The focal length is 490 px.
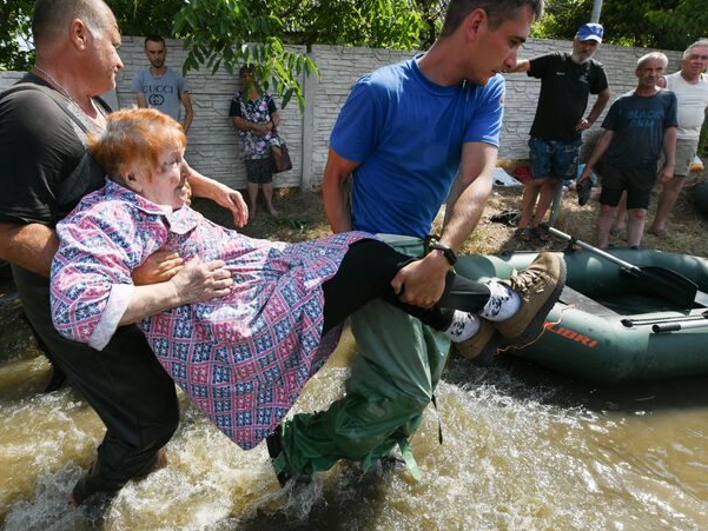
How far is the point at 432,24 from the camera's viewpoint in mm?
9812

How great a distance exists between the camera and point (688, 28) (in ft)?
29.1

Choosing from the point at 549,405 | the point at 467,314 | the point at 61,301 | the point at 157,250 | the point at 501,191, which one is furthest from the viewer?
the point at 501,191

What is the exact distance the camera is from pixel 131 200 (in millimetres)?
1657

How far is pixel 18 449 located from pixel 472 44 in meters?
3.21

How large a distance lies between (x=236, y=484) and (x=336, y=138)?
1.91 m

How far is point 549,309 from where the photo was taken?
2.29 metres

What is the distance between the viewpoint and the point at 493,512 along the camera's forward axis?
258 centimetres

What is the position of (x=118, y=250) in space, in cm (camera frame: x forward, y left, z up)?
(154, 74, 5)

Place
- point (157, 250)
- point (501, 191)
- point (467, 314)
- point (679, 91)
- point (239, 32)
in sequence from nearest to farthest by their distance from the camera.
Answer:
point (157, 250)
point (467, 314)
point (239, 32)
point (679, 91)
point (501, 191)

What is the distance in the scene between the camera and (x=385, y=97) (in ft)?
6.59

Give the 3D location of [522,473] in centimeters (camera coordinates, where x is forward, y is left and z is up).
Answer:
(286, -96, -119)

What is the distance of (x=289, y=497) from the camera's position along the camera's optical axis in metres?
2.60

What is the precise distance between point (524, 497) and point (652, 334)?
1.76 m

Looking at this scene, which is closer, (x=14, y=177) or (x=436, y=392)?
(x=14, y=177)

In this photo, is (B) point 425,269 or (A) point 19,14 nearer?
(B) point 425,269

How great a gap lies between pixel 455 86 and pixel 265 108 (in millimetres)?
4372

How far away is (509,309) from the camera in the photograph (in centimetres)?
227

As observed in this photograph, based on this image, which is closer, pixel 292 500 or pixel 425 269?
pixel 425 269

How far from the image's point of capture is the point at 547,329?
3633mm

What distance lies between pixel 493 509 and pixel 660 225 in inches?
213

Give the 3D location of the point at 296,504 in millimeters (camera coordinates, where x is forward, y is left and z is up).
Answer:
(2563, 298, -1229)

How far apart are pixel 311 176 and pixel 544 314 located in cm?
516
